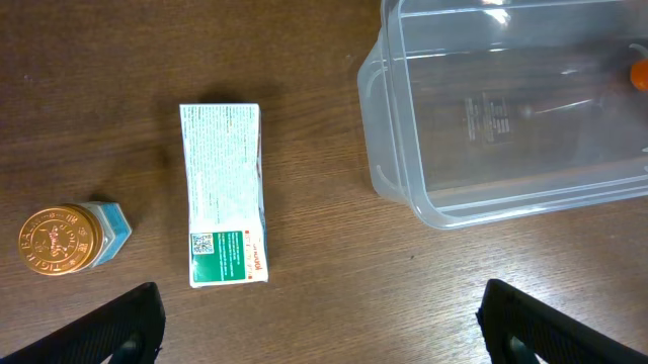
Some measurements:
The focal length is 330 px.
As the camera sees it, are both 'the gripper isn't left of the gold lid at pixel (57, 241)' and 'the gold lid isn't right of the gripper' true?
yes
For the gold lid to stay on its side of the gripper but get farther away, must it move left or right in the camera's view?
left
